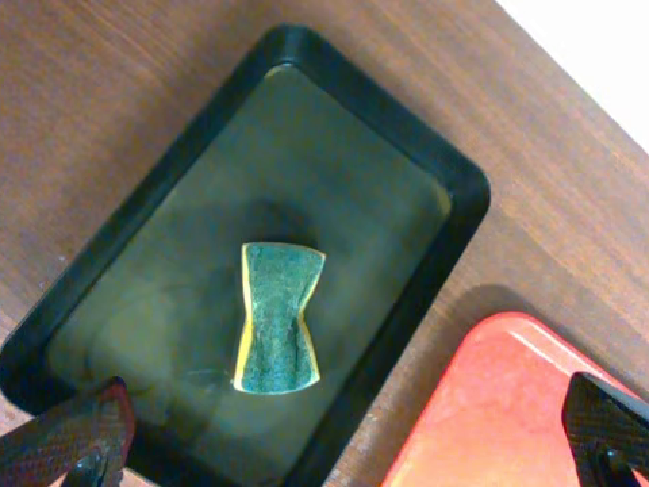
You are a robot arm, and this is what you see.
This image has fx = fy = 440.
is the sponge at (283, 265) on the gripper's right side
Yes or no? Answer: no
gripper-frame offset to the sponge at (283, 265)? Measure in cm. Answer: left 4.2 centimeters, then down 6.0 centimeters, then forward 16.9 centimeters
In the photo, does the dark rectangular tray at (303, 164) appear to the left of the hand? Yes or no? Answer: yes
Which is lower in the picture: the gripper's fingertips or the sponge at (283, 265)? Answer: the gripper's fingertips
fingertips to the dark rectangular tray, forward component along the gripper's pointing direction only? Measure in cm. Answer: 23.8 centimeters
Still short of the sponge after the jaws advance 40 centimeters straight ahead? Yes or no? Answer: no
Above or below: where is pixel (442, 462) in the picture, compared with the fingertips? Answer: below
